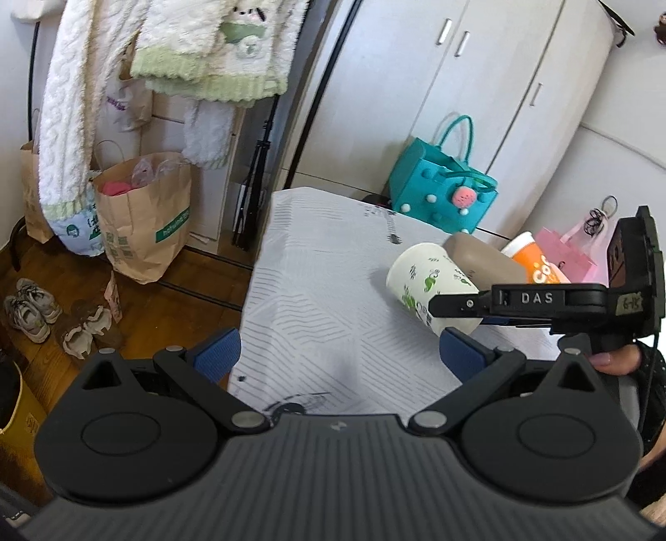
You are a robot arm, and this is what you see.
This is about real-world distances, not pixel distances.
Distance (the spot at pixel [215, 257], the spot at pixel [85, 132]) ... 31.1in
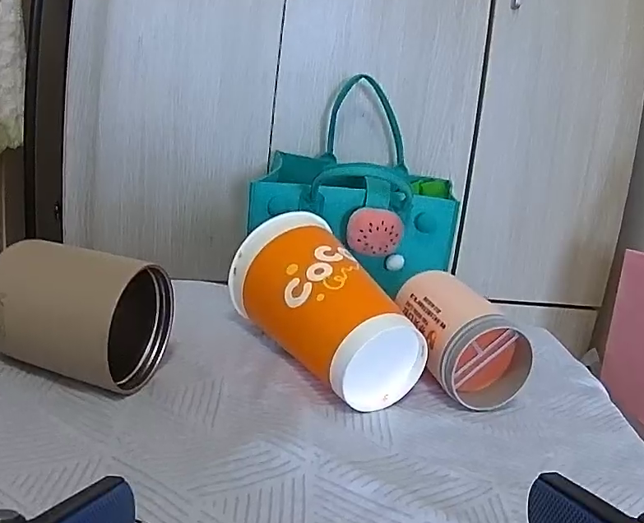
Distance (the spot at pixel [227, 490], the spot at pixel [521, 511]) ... 5.6in
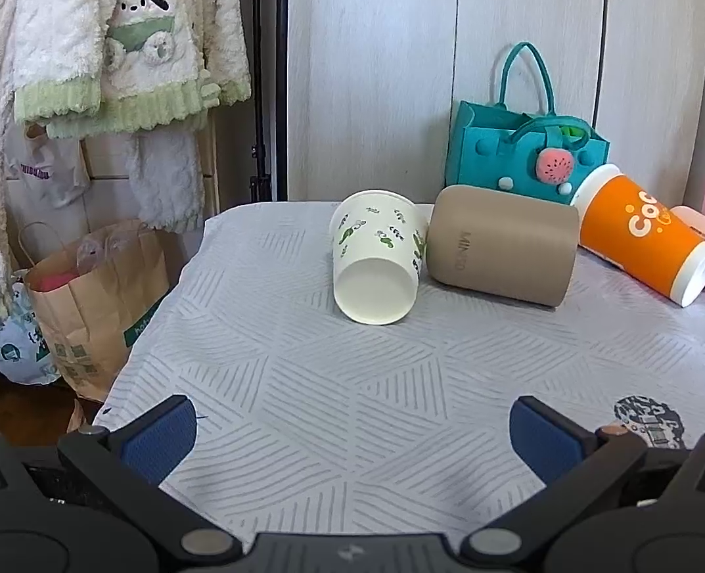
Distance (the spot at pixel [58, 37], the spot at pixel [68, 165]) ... 26.2in
